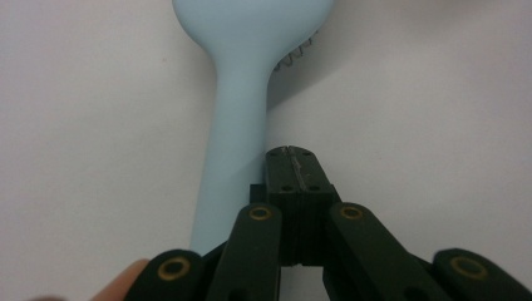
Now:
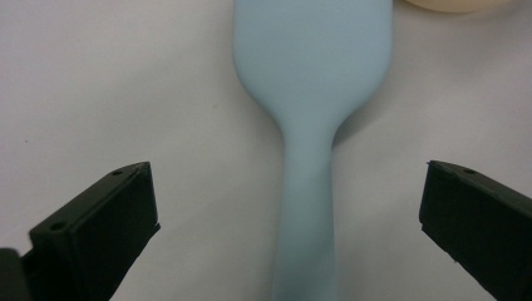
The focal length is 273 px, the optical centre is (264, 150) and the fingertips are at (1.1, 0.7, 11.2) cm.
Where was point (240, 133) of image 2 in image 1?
[187, 87]
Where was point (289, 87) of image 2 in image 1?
[224, 20]
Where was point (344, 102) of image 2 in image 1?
[282, 35]
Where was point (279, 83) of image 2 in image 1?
[215, 16]
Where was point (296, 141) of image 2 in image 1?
[229, 76]
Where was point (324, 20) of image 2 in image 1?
out of view
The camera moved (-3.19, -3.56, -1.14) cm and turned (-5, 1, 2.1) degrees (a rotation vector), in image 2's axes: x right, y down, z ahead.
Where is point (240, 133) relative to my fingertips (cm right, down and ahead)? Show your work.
Match in image 1: (187, 87)
Lens distortion: small
Without the rotation = (187, 87) rotated by (5, -1, -2.1) degrees = (177, 64)
Disparity in y = 64 − 133 = -69 px
Pixels from centre = 64 − 150 = -86 px
Depth = (focal length × move down − pixels from centre × move ahead) / disparity = (273 × (-3.56) − (-86) × (-1.14)) / (-69) = (-971.88 − 98.04) / (-69) = -1069.92 / (-69) = 15.5 cm
Right of the camera = (x − centre x) × depth / focal length = (240 − 264) × 15.5 / 273 = -1.4 cm
Down from the camera = (y − centre y) × depth / focal length = (133 − 150) × 15.5 / 273 = -1.0 cm
Offset = (right, down, depth) − fingertips = (-1.4, -1.0, 15.5) − (1.1, 0.7, 11.2) = (-2.5, -1.7, 4.3) cm
Between the fingers? no
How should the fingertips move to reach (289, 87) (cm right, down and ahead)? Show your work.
Match in image 1: (224, 20)
Lens distortion: small
Without the rotation = (224, 20) rotated by (5, -1, -2.1) degrees = (212, -9)
Disparity in y = -9 − 87 = -96 px
Pixels from centre = -9 − 150 = -159 px
Depth = (focal length × move down − pixels from centre × move ahead) / disparity = (273 × (-3.56) − (-159) × (-1.14)) / (-96) = (-971.88 − 181.26) / (-96) = -1153.14 / (-96) = 12.0 cm
Right of the camera = (x − centre x) × depth / focal length = (289 − 264) × 12.0 / 273 = 1.1 cm
Down from the camera = (y − centre y) × depth / focal length = (87 − 150) × 12.0 / 273 = -2.8 cm
Offset = (right, down, depth) − fingertips = (1.1, -2.8, 12.0) − (1.1, 0.7, 11.2) = (0.0, -3.5, 0.8) cm
Between the fingers? no
